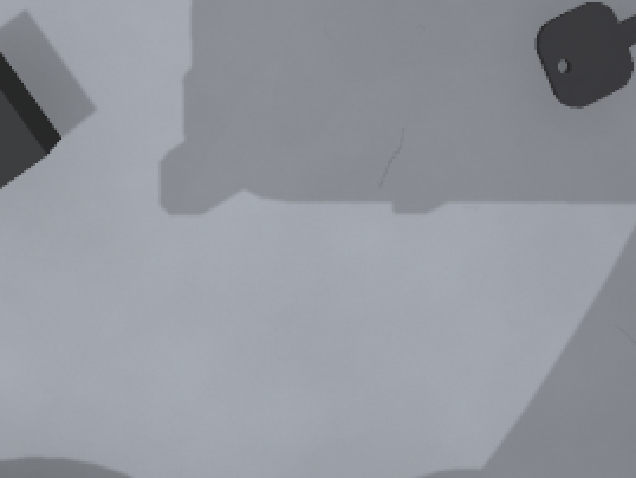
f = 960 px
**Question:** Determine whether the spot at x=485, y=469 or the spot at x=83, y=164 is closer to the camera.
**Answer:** The spot at x=83, y=164.

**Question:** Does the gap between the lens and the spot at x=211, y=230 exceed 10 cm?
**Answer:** Yes.

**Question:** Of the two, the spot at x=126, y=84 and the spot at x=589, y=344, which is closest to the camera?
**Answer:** The spot at x=126, y=84.

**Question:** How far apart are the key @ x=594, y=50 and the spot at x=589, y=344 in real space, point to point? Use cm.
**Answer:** 8.5 cm.

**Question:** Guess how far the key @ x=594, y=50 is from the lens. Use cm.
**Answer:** 25.6 cm.

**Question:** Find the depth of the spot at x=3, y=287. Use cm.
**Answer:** 24.9 cm.

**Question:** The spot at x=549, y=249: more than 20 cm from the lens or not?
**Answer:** Yes.

